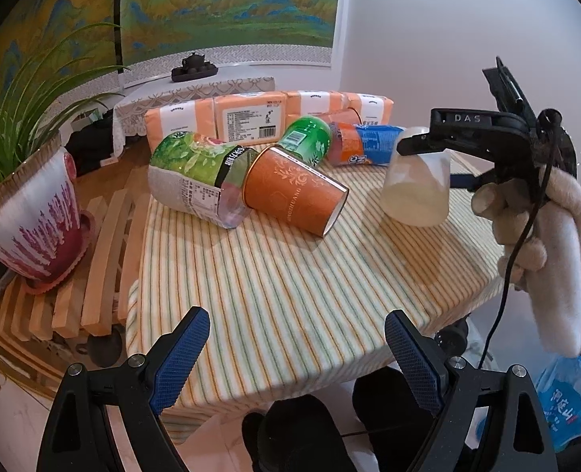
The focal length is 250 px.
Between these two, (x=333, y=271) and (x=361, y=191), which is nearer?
(x=333, y=271)

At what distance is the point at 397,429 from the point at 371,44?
181.3 cm

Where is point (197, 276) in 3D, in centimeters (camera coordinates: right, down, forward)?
(-8.2, 3.5, 20.2)

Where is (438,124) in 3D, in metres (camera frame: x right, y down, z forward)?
(0.114, -0.087, 0.150)

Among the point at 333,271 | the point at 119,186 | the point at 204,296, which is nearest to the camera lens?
the point at 204,296

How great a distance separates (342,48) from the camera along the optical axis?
1420 mm

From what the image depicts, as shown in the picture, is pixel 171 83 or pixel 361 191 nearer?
pixel 361 191

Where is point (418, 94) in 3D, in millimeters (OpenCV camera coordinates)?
(661, -746, 1002)

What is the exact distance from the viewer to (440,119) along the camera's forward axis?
150 mm

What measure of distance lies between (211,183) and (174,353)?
5.78 inches

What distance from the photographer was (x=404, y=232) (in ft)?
0.842

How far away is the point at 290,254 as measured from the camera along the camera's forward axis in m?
0.227

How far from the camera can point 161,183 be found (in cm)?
21.0

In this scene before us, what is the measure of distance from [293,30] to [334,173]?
160.5 cm

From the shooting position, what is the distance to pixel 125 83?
1110 mm

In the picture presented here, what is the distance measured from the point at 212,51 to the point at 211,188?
1.605m

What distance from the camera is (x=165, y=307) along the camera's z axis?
0.177m

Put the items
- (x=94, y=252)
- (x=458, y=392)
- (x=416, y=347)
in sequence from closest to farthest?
(x=458, y=392)
(x=416, y=347)
(x=94, y=252)

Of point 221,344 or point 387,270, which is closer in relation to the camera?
point 221,344

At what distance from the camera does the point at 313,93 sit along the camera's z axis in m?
0.368

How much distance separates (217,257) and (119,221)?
0.194 metres

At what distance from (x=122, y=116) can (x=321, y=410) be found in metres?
1.184

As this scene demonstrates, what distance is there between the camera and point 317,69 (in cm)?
151.5
